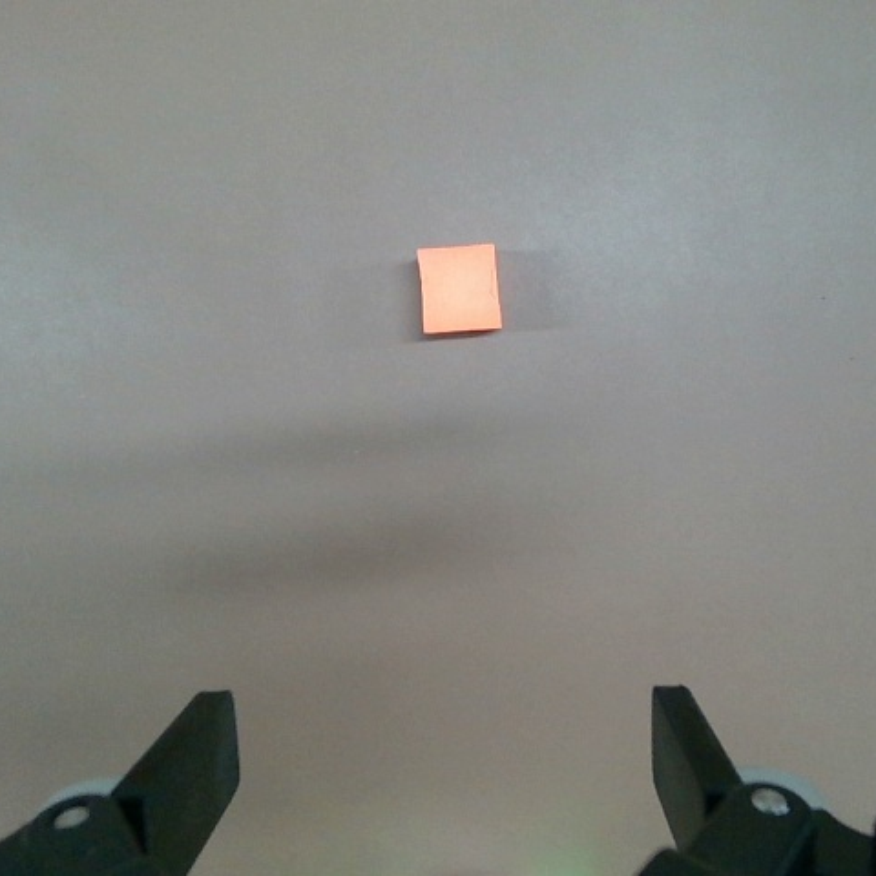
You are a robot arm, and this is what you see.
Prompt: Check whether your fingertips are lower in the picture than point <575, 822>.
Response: no

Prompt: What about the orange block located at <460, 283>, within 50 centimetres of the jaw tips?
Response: yes

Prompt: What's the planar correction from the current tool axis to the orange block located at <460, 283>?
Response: 0.9 centimetres left; 13.5 centimetres up

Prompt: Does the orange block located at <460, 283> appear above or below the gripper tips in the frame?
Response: above

